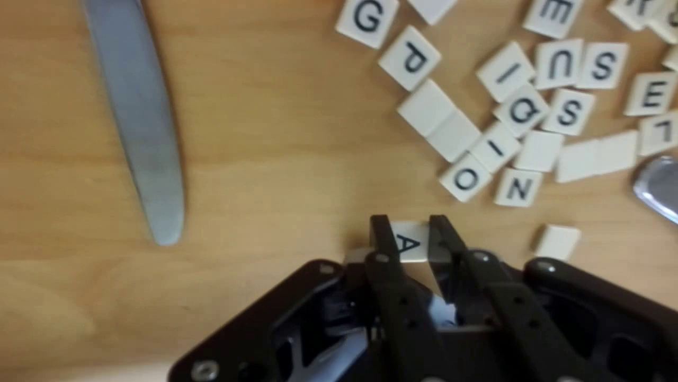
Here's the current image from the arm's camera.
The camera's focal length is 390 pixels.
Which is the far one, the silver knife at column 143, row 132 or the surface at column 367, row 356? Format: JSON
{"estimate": "silver knife at column 143, row 132"}
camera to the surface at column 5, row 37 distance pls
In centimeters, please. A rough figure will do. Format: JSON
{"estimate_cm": 14}
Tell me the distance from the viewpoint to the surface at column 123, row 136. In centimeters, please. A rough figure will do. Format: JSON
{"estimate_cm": 16}
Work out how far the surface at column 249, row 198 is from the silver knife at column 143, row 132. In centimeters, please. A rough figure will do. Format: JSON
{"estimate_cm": 5}
